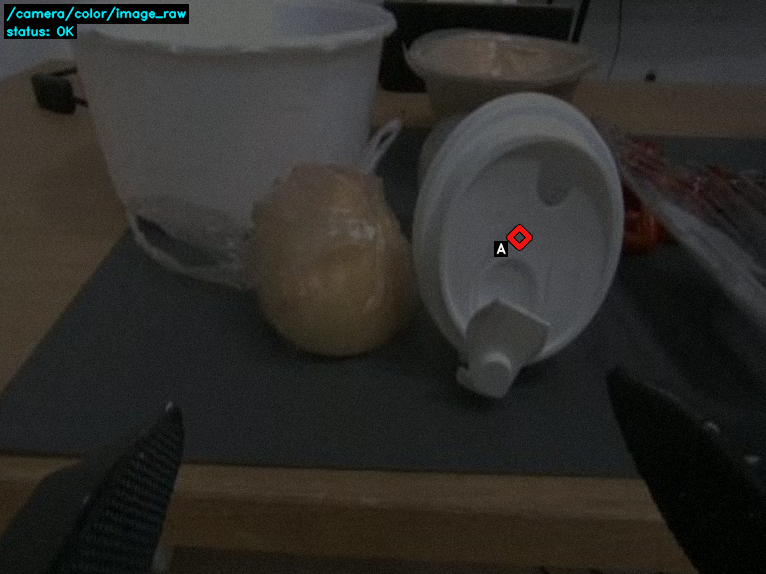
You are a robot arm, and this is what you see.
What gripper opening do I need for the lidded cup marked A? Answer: 86 mm
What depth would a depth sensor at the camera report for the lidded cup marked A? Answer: 209 mm
